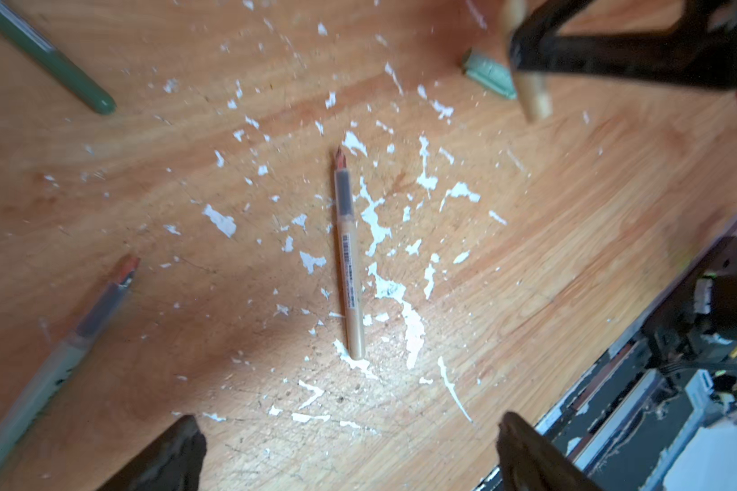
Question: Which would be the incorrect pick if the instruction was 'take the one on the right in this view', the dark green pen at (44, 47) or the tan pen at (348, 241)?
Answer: the dark green pen

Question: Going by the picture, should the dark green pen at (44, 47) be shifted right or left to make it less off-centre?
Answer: right

